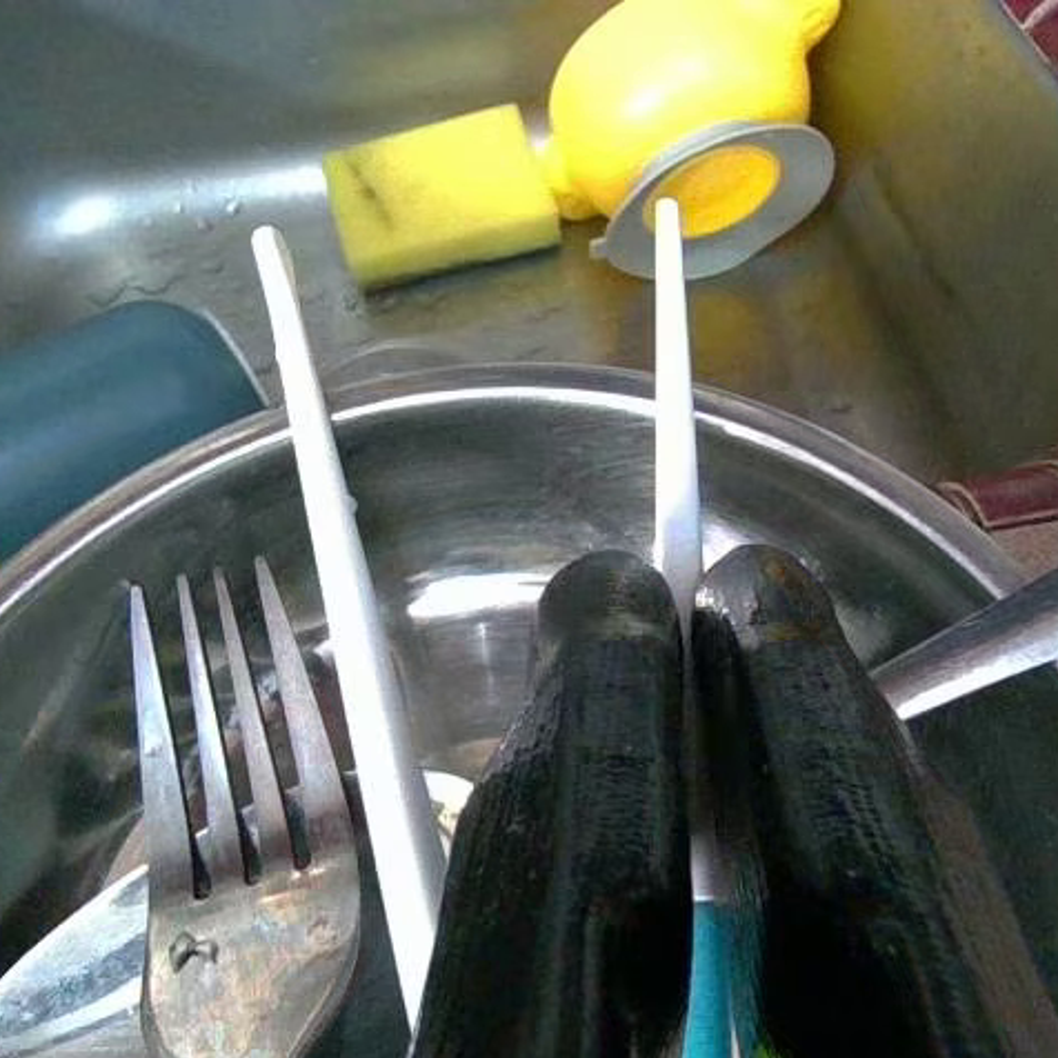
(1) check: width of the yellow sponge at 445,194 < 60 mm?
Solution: no
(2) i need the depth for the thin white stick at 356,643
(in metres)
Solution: Roughly 0.12 m from the viewpoint.
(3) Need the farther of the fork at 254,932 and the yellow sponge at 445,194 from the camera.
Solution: It would be the yellow sponge.
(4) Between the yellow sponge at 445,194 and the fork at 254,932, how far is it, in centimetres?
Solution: Just about 33 cm.
